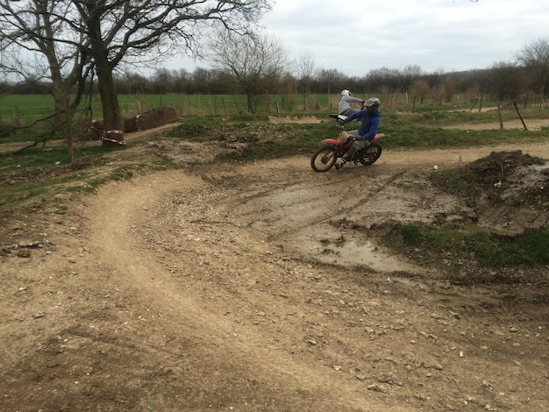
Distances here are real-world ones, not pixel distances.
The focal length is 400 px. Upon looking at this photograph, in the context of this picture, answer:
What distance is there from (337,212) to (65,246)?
4766 mm

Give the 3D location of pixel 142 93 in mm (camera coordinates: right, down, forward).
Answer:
(-9145, -7808, 27656)

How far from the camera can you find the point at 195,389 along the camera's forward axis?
3.12m

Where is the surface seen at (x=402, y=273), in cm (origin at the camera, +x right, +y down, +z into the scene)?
(174, 92, 541)

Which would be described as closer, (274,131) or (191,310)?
(191,310)

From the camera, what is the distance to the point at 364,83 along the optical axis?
49188 millimetres

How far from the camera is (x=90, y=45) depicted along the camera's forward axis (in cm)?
1400

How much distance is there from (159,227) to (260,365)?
4080mm

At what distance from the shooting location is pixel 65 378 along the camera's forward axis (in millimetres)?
3098

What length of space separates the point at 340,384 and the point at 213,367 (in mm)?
1081

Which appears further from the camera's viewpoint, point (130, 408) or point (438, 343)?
point (438, 343)

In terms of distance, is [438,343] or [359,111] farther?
[359,111]

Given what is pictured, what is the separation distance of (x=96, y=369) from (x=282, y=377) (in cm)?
151

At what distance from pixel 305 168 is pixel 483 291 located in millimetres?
6828

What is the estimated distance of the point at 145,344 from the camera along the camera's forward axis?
3590 mm

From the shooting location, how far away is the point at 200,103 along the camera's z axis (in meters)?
26.9

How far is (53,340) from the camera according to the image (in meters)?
3.53

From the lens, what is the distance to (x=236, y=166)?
11.4 meters

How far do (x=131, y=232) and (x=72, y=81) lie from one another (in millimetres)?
9181

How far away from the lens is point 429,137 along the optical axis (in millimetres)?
14016

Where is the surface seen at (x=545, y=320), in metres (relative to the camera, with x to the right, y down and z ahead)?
(2.90, 1.23, 4.28)

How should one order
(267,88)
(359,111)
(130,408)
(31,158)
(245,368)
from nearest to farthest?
(130,408), (245,368), (359,111), (31,158), (267,88)

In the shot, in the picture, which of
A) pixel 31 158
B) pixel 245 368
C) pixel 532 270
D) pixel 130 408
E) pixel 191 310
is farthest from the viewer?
pixel 31 158
